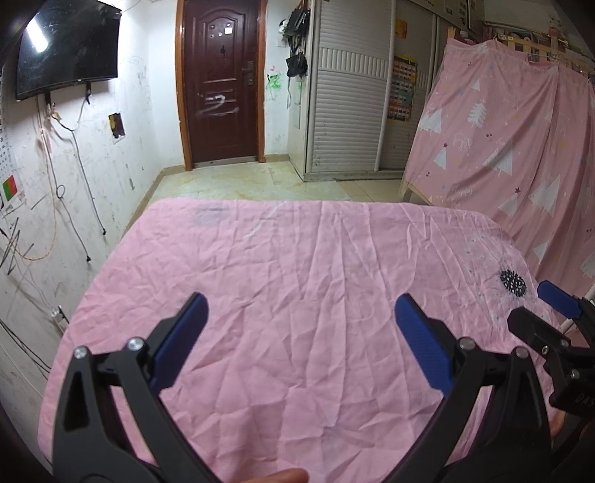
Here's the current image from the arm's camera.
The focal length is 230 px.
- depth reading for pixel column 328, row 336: 16.1 centimeters
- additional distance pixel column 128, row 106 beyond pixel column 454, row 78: 16.4 centimeters
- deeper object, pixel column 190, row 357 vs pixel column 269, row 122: pixel column 269, row 122
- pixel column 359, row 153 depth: 202.4 centimeters
